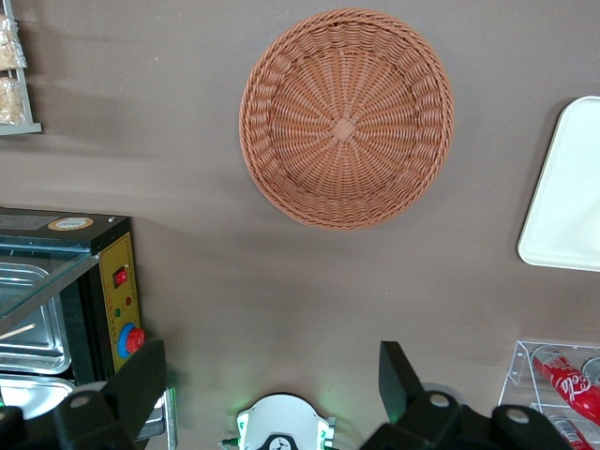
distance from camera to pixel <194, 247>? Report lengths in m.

0.629 m

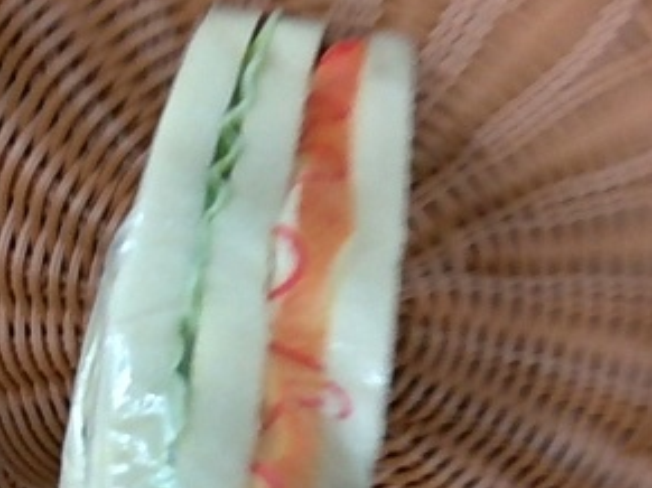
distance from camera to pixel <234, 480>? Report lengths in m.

0.150 m

